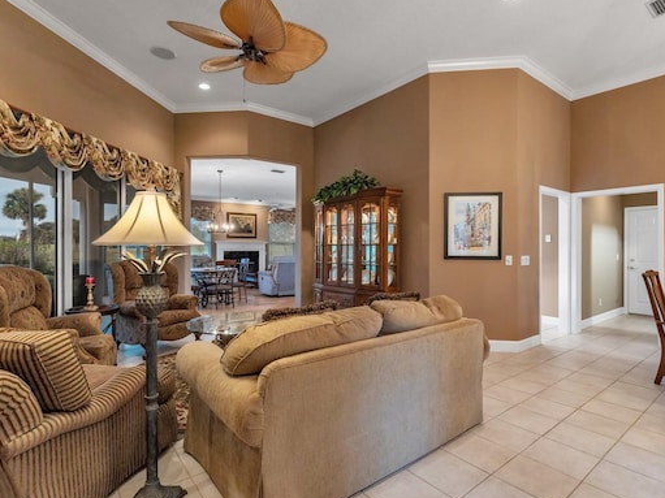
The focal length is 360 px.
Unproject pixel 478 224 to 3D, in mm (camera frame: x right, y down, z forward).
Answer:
(1746, -293, 4307)

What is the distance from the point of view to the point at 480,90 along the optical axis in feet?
14.1

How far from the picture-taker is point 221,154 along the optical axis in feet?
17.9

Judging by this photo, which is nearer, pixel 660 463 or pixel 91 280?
pixel 660 463

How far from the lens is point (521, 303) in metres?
4.32

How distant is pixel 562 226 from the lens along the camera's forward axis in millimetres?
5269

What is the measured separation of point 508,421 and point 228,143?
492 centimetres

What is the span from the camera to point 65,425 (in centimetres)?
153

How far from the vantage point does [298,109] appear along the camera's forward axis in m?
5.70

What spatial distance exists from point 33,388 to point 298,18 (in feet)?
11.5

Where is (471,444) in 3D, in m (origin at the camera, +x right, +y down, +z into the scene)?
(0.91, 1.27, 2.33)

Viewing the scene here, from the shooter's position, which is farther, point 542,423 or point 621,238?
point 621,238

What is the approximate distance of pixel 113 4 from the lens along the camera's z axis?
10.6ft

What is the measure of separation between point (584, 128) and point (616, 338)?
296cm

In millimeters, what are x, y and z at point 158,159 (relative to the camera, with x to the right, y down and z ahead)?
(-2443, -1256, 5062)

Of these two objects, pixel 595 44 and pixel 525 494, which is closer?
pixel 525 494

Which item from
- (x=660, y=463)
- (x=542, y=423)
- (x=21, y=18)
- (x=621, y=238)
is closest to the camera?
(x=660, y=463)

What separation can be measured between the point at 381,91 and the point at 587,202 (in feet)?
12.0

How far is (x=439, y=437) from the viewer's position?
2.22m

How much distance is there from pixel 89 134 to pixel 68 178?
521 millimetres

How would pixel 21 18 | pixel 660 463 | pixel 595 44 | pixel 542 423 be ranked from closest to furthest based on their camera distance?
1. pixel 660 463
2. pixel 542 423
3. pixel 21 18
4. pixel 595 44

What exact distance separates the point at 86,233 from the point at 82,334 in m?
1.63

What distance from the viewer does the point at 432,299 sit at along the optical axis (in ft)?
7.79
